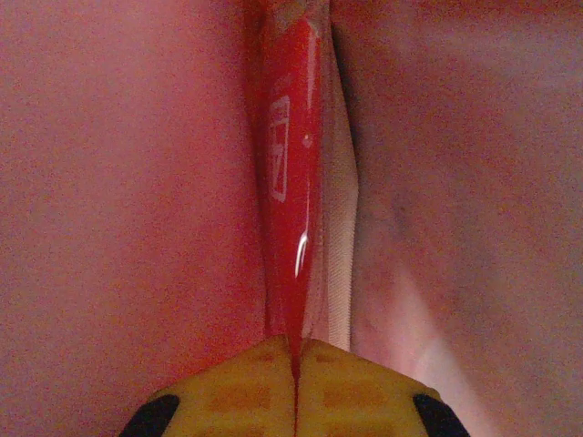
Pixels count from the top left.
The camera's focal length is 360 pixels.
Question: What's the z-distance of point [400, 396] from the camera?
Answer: I'd estimate 6.3 centimeters.

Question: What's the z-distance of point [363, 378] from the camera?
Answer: I'd estimate 7.0 centimeters.

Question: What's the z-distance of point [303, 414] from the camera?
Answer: I'd estimate 5.9 centimeters.

